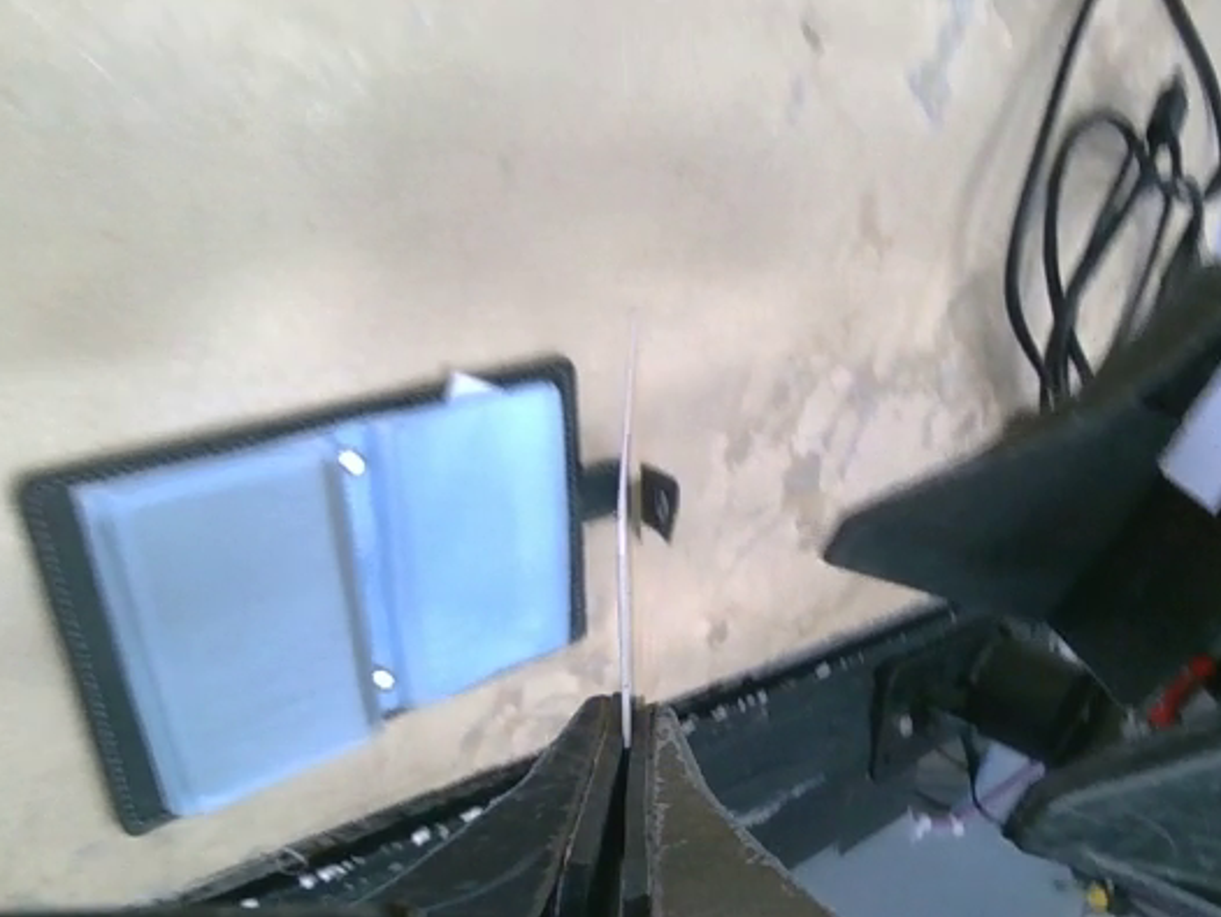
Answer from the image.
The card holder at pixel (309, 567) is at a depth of 11 inches.
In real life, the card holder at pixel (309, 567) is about 6 inches long.
